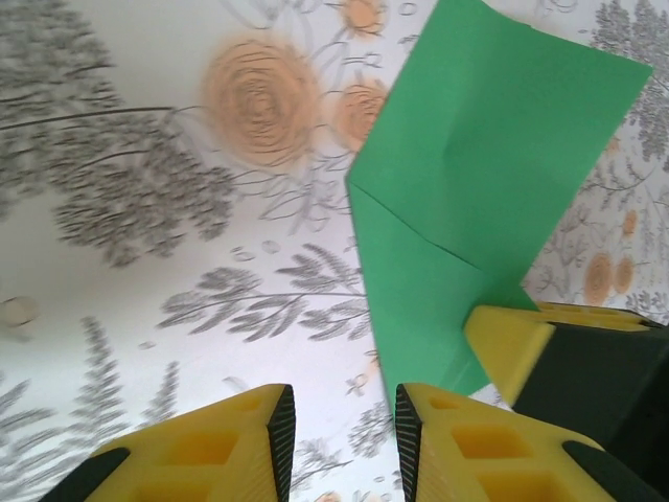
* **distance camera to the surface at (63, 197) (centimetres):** 10.6
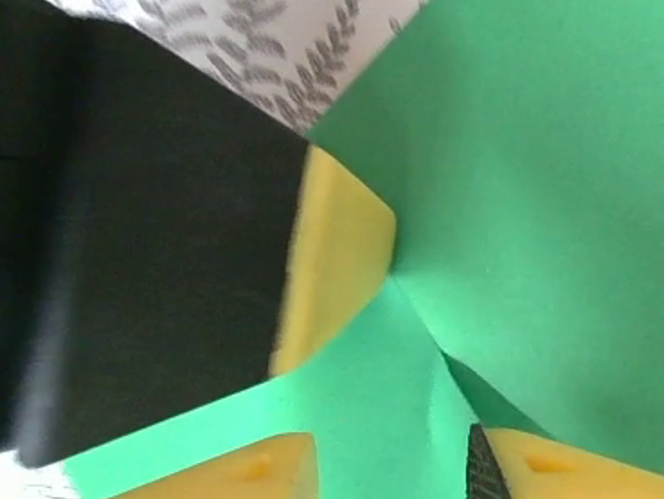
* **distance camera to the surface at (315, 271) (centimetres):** 10.8
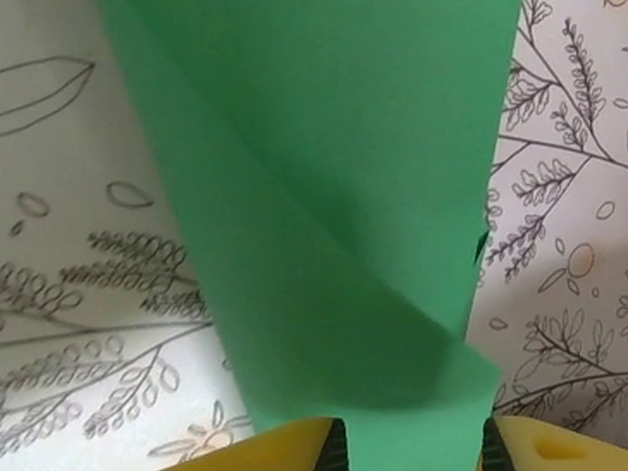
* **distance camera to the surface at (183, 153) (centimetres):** 9.7
